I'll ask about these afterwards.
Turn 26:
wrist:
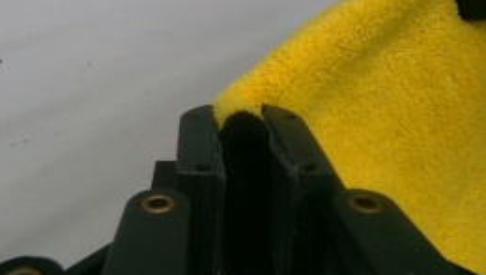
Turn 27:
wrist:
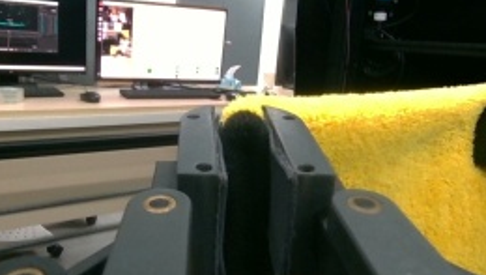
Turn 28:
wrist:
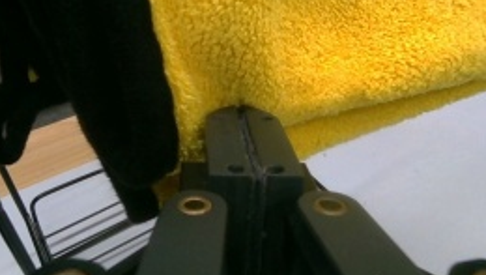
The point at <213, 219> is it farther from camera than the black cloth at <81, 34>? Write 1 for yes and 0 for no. 0
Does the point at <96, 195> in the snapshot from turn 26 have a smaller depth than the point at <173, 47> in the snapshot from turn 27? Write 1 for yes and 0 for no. 1
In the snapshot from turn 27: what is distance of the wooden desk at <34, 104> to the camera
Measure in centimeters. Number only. 134.4
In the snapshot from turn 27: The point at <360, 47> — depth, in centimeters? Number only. 157.1
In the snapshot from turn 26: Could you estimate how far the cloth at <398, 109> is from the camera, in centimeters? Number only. 14.7
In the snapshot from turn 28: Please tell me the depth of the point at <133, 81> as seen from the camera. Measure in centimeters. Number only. 10.1
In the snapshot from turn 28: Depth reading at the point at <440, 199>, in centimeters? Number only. 38.6
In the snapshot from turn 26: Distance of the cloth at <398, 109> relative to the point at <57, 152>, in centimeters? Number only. 15.2
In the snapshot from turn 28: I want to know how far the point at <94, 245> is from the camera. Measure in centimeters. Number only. 31.5
